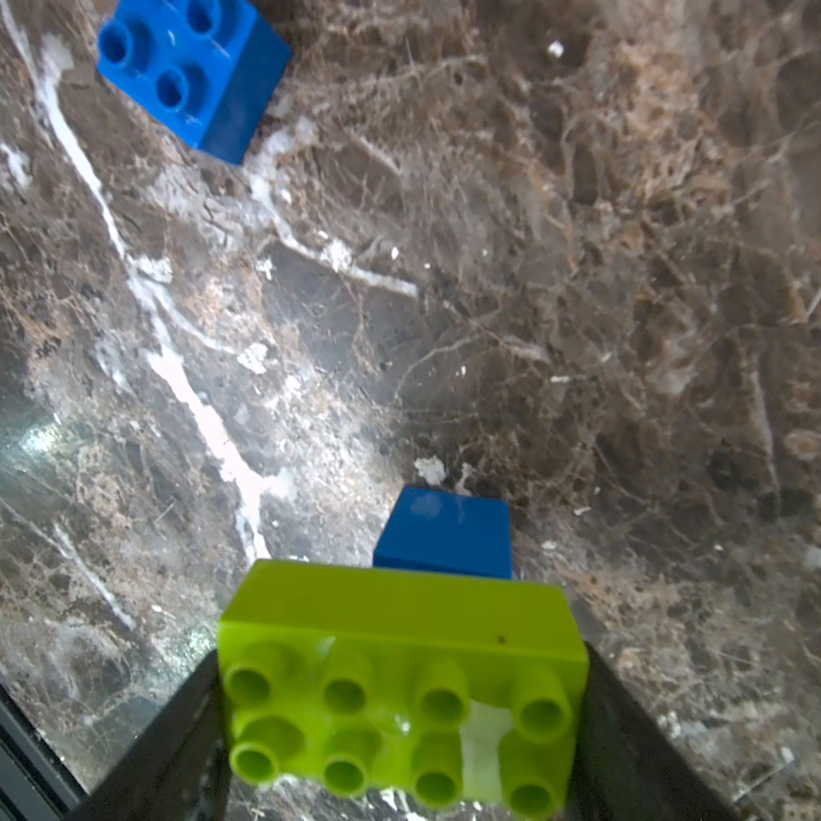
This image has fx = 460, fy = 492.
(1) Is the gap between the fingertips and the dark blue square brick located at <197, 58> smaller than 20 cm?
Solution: Yes.
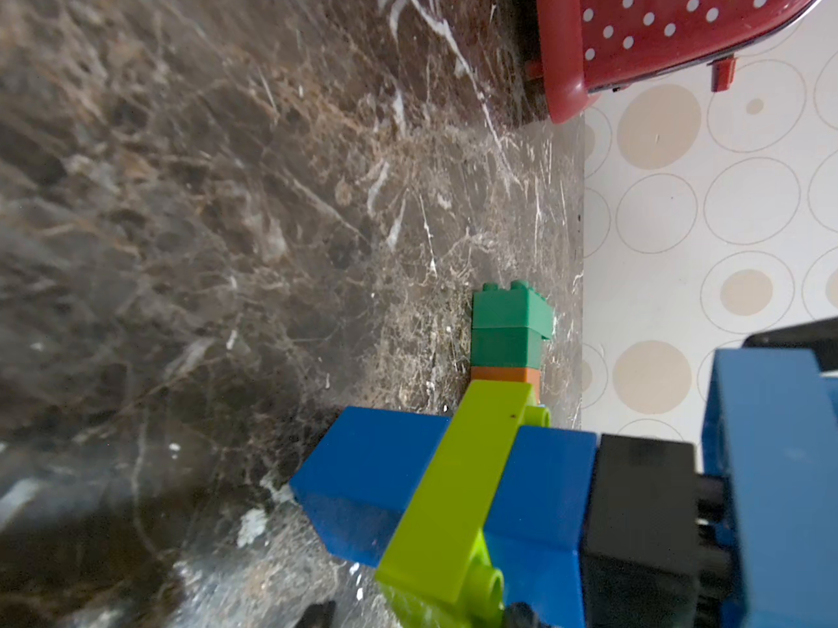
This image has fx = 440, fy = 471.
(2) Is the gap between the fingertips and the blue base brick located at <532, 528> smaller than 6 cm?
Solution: Yes.
